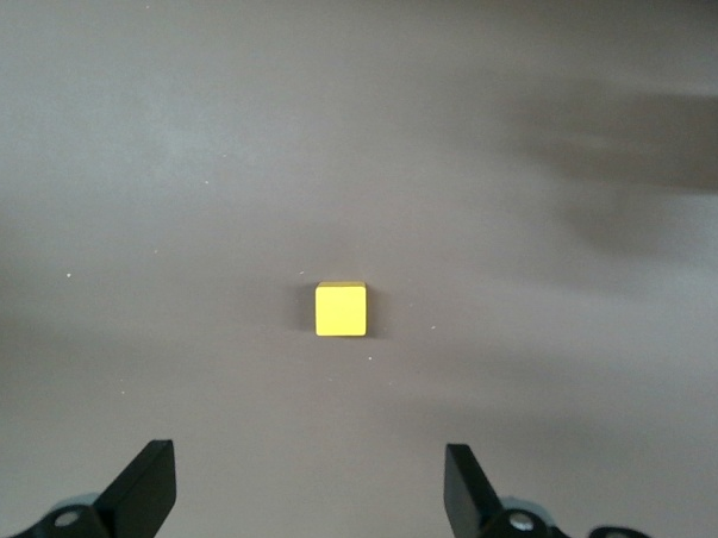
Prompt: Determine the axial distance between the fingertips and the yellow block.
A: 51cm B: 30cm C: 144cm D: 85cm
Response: B

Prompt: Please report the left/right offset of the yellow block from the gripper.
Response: right by 1cm

